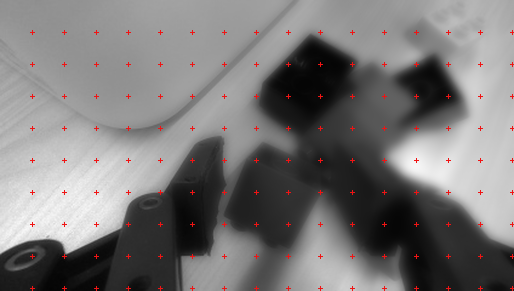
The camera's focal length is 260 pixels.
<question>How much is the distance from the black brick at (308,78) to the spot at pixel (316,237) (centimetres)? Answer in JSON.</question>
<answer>{"answer_cm": 8.0}</answer>
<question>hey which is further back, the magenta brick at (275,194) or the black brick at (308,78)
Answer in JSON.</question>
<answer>{"answer": "black brick"}</answer>
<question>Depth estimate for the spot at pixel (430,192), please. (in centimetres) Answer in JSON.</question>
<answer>{"answer_cm": 9.9}</answer>
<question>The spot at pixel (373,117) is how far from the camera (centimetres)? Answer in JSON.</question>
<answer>{"answer_cm": 11.8}</answer>
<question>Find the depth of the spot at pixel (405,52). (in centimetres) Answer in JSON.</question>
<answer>{"answer_cm": 18.3}</answer>
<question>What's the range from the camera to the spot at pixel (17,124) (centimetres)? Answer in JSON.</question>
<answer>{"answer_cm": 13.5}</answer>
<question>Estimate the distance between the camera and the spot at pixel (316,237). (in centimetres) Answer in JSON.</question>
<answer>{"answer_cm": 12.3}</answer>
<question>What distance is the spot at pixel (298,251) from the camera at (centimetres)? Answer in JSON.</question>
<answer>{"answer_cm": 12.0}</answer>
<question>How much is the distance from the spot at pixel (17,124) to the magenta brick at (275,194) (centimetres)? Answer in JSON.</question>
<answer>{"answer_cm": 13.9}</answer>
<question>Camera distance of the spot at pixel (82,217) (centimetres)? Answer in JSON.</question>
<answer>{"answer_cm": 11.8}</answer>
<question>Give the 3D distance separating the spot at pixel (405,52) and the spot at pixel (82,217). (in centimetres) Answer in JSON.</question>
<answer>{"answer_cm": 21.8}</answer>
